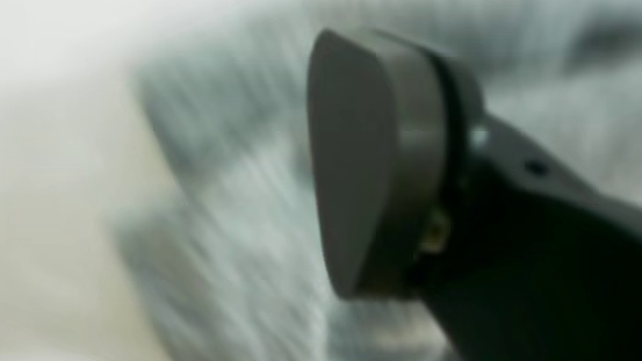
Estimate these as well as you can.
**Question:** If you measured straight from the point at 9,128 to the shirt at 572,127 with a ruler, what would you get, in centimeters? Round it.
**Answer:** Roughly 17 cm in a straight line.

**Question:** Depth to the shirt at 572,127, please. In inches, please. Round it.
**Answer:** Estimated at 7 in.

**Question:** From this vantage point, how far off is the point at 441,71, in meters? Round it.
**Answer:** Approximately 0.08 m.

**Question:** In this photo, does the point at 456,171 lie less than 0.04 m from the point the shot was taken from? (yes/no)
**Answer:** No

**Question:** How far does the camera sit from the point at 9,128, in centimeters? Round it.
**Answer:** Somewhere near 20 cm.

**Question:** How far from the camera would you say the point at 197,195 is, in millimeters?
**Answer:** Around 196 mm.

